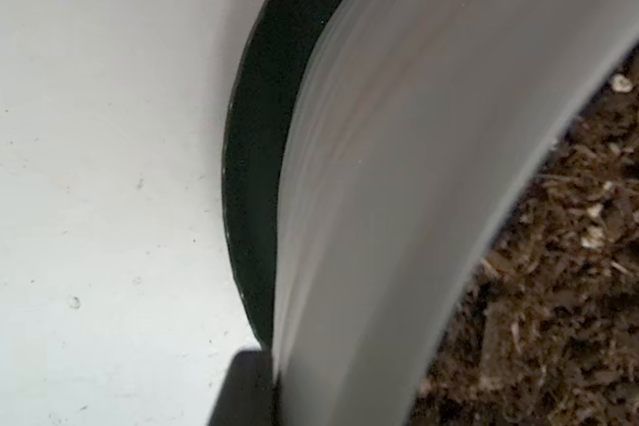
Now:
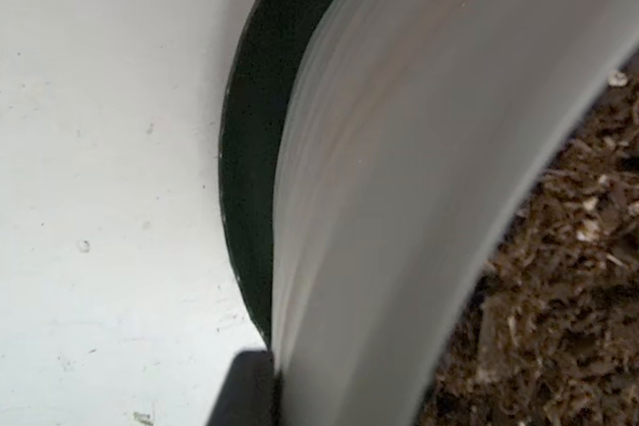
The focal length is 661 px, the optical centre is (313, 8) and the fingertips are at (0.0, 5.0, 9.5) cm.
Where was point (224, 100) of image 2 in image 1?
[219, 149]
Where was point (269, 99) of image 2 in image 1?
[268, 126]
